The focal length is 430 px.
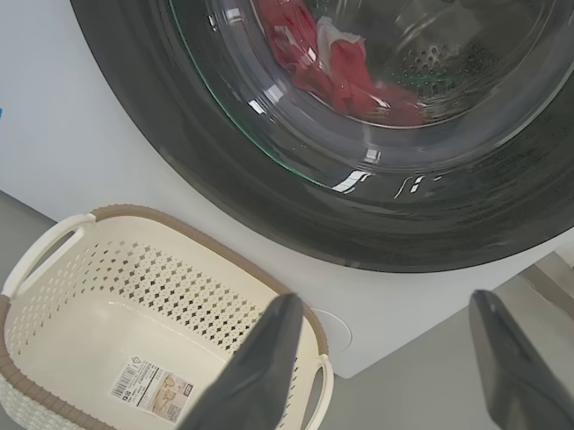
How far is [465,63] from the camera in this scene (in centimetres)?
40.2

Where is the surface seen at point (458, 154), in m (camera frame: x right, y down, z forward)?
(0.158, -0.058, 0.386)

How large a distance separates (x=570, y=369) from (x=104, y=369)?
127.2 cm

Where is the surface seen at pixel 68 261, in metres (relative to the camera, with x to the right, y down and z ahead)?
(-0.211, 0.049, 0.475)

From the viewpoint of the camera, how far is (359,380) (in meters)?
0.716

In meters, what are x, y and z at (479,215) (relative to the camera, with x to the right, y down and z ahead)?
(0.179, -0.001, 0.381)

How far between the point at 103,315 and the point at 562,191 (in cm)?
53.6

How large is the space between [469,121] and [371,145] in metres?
0.097

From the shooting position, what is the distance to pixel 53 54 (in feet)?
1.449

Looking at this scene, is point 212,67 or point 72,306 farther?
point 72,306

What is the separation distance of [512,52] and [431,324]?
0.341m

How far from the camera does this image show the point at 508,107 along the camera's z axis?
361 millimetres

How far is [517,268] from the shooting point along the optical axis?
1.462 ft

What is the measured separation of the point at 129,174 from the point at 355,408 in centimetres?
47.8

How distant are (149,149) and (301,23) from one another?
0.200m

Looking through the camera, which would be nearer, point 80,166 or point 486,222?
point 486,222

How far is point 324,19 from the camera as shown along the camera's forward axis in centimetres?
46.0

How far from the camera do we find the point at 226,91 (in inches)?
15.51

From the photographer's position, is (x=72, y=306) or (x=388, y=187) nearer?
(x=388, y=187)

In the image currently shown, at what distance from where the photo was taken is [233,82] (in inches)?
15.59

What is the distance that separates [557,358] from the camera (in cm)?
114.3
